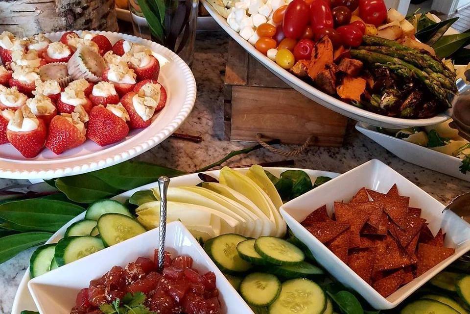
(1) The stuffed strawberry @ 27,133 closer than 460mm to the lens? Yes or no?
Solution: No
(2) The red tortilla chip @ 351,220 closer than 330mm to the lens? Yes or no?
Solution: No
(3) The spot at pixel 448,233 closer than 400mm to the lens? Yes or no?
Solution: No
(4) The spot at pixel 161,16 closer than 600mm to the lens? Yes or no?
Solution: No
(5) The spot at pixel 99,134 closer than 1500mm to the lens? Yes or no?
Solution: Yes
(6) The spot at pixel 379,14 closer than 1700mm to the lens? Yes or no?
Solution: Yes
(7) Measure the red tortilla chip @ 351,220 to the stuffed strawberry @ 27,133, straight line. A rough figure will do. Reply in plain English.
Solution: The vector from the red tortilla chip @ 351,220 to the stuffed strawberry @ 27,133 has a length of 358mm.
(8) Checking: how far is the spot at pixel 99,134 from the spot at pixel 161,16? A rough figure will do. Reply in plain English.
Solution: The spot at pixel 99,134 and the spot at pixel 161,16 are 252mm apart.
